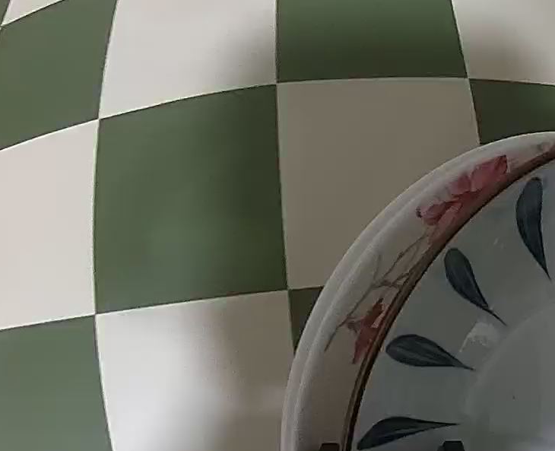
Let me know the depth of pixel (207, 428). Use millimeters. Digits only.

154

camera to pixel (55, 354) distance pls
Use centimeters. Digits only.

17

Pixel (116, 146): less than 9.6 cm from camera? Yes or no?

no

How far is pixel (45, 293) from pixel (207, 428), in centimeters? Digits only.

9

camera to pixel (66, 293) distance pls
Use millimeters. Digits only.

172

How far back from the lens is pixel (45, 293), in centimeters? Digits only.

17

